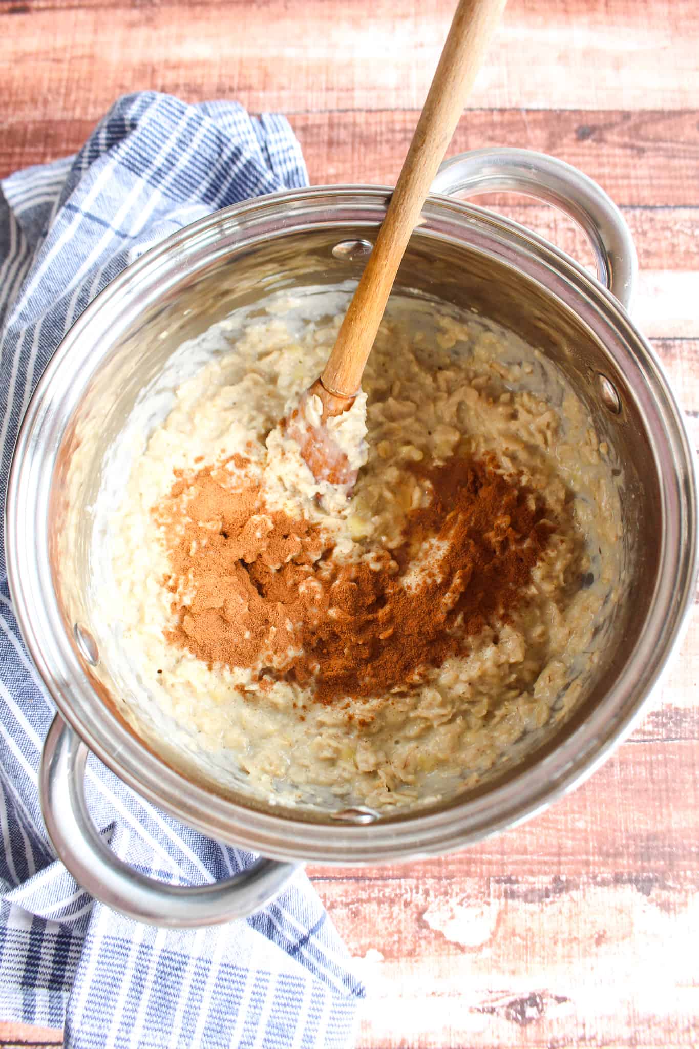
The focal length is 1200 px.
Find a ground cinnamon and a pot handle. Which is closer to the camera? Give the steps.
Ground cinnamon: at (337, 602), depth ≈ 46.0 cm
Pot handle: at (117, 872), depth ≈ 39.3 cm
Compare the depths: 39.3 < 46.0
Closer: pot handle
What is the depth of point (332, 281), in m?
0.462
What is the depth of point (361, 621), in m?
0.458
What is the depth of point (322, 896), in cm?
50.3
